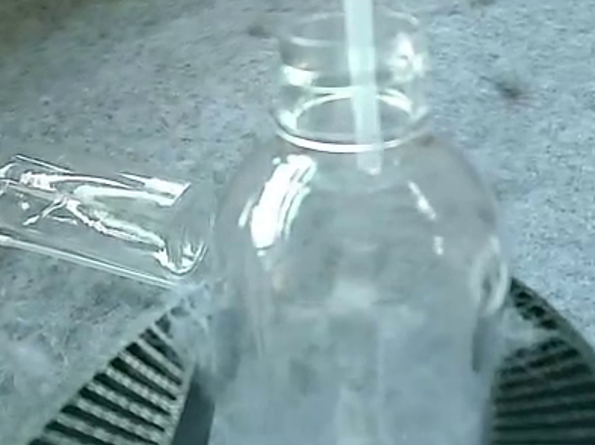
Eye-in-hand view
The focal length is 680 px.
[request] The spot at <221, 340> or the spot at <580, 88>: which one is farther away from the camera? Tell me briefly.
[reply] The spot at <580, 88>, by depth.
[request] The spot at <194, 61> or the spot at <535, 144>: which one is farther away from the camera? Tell me briefly.
[reply] The spot at <194, 61>, by depth.
[request] The spot at <440, 135> or the spot at <200, 0>: which one is farther away from the camera? Tell me briefly.
[reply] The spot at <200, 0>, by depth.
[request] Can you tell how far the spot at <5, 92> is from the camera? No need to be exact. Answer in a sentence.
[reply] I'd estimate 15 inches.
